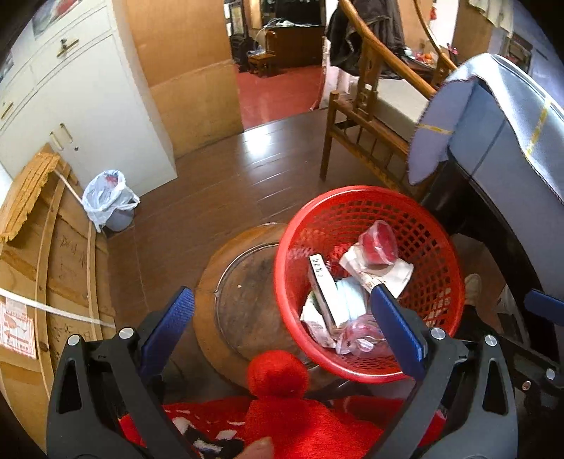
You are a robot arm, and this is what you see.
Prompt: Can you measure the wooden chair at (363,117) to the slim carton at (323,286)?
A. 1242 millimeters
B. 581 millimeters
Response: B

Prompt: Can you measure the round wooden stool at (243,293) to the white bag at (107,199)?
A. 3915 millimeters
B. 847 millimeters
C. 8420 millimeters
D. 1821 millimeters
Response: B

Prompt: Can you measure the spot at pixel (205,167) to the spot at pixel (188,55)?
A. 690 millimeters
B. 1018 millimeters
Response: A

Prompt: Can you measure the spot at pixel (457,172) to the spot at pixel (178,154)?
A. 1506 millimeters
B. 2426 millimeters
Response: A

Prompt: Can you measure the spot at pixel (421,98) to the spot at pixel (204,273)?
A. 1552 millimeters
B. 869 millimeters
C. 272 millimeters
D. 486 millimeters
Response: B

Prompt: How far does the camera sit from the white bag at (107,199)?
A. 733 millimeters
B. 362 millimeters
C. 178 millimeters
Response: A

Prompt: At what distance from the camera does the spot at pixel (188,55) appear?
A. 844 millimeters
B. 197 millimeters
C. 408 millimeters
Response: A

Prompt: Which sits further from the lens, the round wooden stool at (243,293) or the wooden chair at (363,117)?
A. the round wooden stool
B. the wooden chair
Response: B

